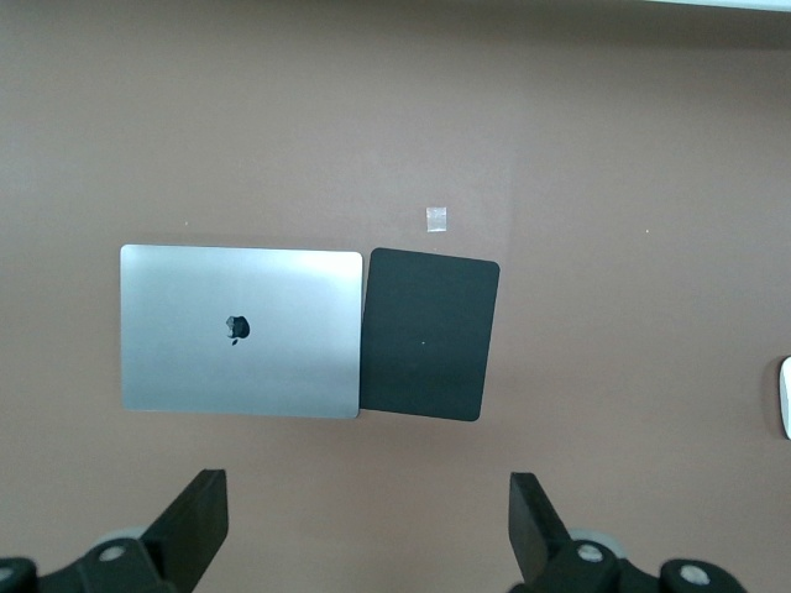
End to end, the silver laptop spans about 302 millimeters.
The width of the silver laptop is 209 millimeters.
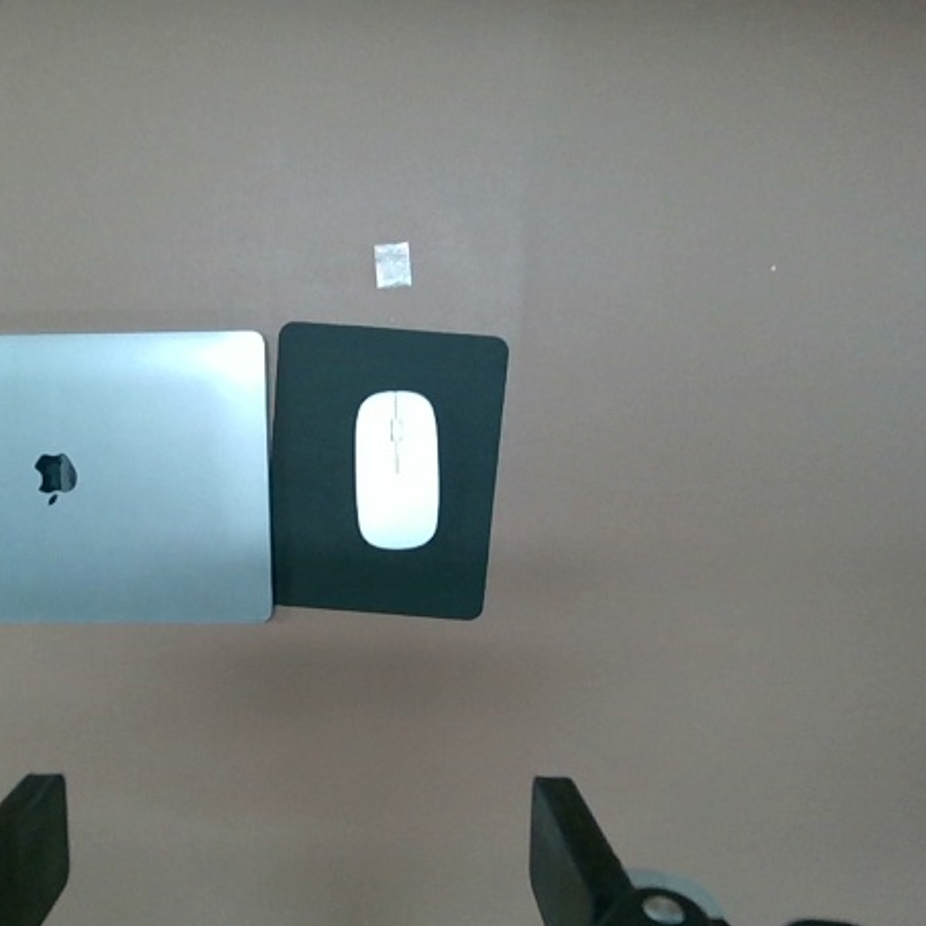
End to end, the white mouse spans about 114 millimeters.
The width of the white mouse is 60 millimeters.
